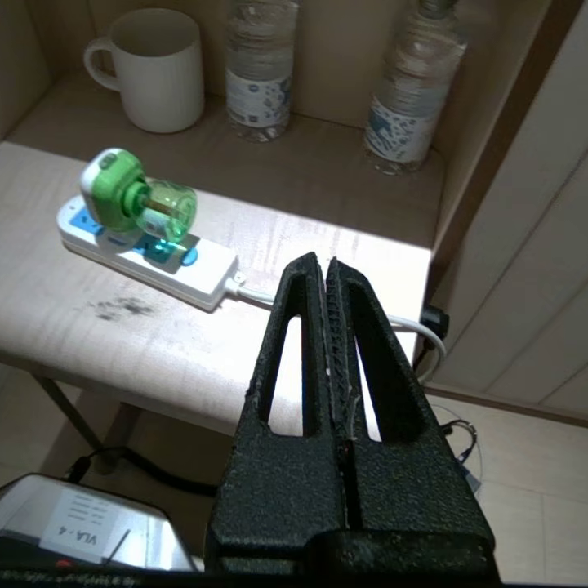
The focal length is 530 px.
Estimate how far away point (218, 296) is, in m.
0.46
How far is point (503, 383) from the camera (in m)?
1.07
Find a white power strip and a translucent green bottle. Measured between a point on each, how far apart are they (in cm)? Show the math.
White power strip: at (191, 274), depth ≈ 44.7 cm
Translucent green bottle: at (133, 201), depth ≈ 41.1 cm
Offset across the image ≈ 6.8 cm
Depth offset = 44.7 - 41.1 = 3.6 cm
Total distance = √(offset across the image² + depth offset²) = √(6.8² + 3.6²) = 7.7 cm
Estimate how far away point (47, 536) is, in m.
0.83
